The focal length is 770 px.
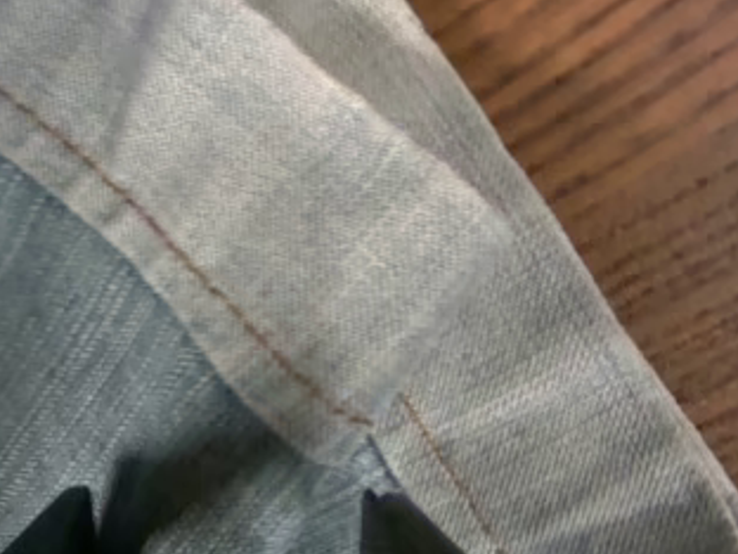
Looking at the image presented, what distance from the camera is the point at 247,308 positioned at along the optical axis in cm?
9.6

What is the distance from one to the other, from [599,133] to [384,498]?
51 mm

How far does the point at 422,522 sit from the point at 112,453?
4.3 cm

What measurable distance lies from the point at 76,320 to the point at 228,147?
31 mm

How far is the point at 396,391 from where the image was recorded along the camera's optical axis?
0.317ft

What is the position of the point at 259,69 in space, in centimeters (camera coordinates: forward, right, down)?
(9.0, -1.3, -2.5)

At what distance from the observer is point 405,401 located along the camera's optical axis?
97mm

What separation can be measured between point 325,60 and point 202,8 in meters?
0.016

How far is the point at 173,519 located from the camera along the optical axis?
0.100 meters

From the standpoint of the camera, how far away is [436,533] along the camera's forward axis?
81mm

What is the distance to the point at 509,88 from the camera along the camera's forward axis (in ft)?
0.323

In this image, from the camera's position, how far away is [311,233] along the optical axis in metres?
0.094

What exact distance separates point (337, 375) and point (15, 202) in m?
0.047

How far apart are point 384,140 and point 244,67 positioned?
0.019m

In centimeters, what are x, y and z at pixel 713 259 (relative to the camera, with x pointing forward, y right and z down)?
(10.1, 4.1, -0.2)

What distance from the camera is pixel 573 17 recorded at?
96 mm

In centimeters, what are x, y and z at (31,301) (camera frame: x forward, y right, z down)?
(9.7, -4.5, 0.3)

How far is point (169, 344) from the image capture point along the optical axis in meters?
0.097
